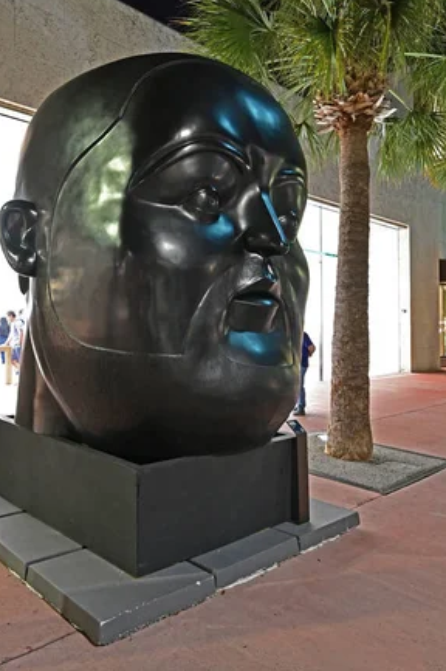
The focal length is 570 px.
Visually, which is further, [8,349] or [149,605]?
[8,349]

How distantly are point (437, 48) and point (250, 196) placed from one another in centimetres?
415

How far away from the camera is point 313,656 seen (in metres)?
2.46

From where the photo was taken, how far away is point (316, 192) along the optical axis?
12044 millimetres

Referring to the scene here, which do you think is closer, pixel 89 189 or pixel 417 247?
pixel 89 189

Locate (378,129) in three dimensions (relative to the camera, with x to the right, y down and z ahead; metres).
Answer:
(2.05, -2.73, 7.47)

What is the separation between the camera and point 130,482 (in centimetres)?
279

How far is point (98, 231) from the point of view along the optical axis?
283 centimetres

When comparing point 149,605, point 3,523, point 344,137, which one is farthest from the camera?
point 344,137

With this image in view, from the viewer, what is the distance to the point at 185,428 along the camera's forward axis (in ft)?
9.72

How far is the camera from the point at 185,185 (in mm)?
2821

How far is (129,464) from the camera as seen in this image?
2.86 m

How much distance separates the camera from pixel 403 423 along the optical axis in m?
8.15

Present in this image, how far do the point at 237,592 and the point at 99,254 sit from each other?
5.99ft

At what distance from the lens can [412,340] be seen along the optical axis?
50.9 ft

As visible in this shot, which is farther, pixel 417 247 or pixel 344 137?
pixel 417 247

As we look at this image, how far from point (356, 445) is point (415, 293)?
1058 centimetres

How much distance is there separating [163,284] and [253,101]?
1.18 meters

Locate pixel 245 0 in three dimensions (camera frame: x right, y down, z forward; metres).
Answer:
(0.23, -3.42, 5.62)

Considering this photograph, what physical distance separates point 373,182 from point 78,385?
12269mm

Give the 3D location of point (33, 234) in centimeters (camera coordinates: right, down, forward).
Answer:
(-108, -57, 315)

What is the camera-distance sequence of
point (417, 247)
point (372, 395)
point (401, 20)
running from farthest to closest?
1. point (417, 247)
2. point (372, 395)
3. point (401, 20)

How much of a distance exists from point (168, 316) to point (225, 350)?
1.15 ft
